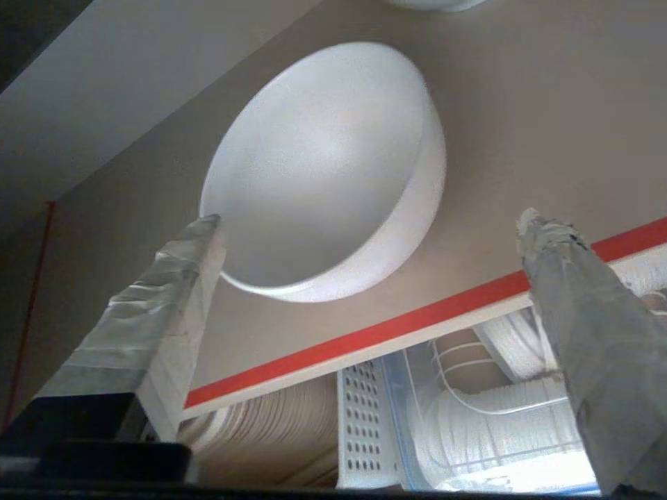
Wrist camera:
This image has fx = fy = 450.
Estimate the distance between the camera and the spot at pixel <462, 277>.
Answer:
21.2 cm.
Which one is more in the foreground, the spot at pixel <539, 358> or the spot at pixel <39, 180>?
Answer:
The spot at pixel <539, 358>.
What's the depth to the spot at pixel <54, 395>?
Answer:
7.8 cm.
closer to camera: the spot at pixel <640, 149> or the spot at pixel <368, 324>?
Answer:
The spot at pixel <640, 149>.
Quick one: depth of the spot at pixel <605, 126>?
Answer:
19.7 cm.
